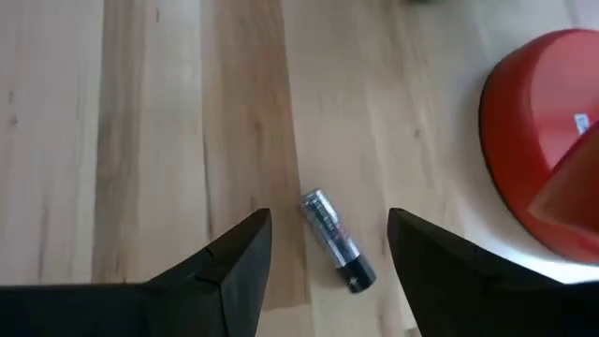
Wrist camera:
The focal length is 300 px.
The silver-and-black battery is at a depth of 13.6 cm.
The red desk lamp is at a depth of 16.6 cm.
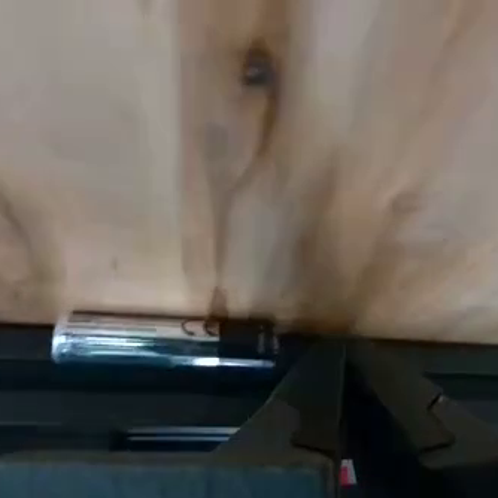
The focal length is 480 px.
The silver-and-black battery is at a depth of 9.2 cm.
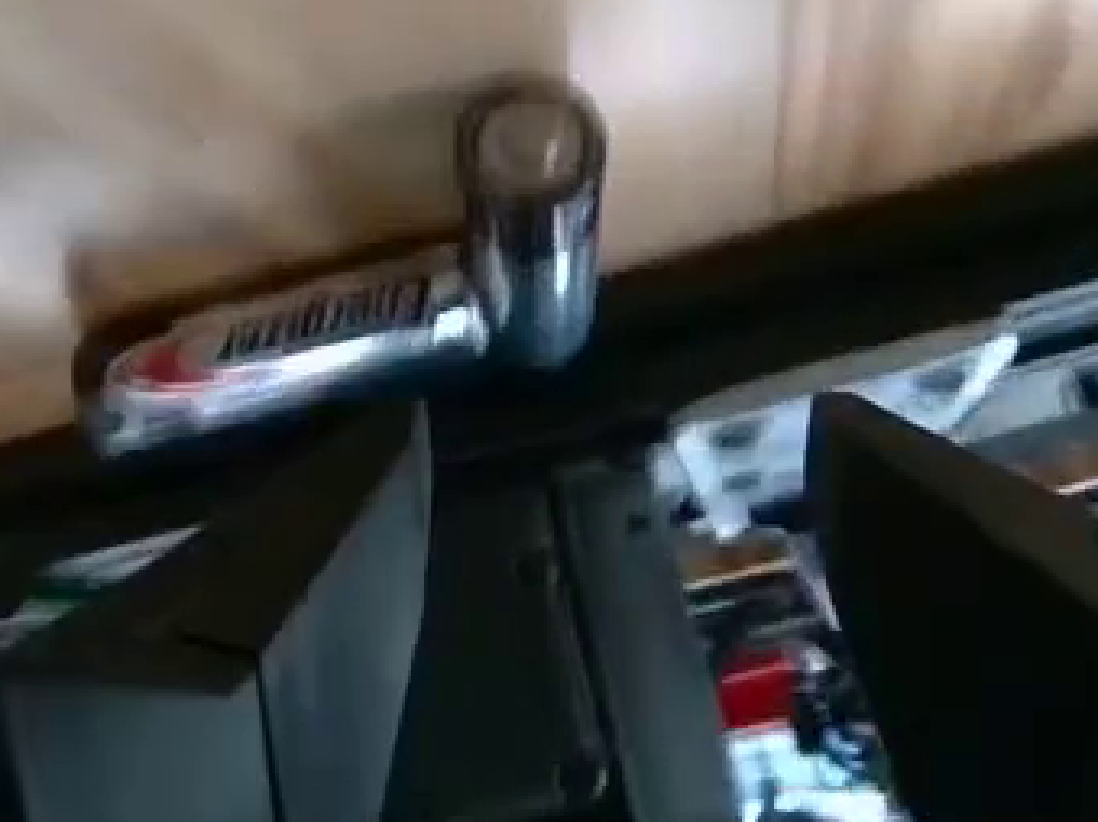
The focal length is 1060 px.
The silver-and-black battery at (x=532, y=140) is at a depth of 10.5 cm.
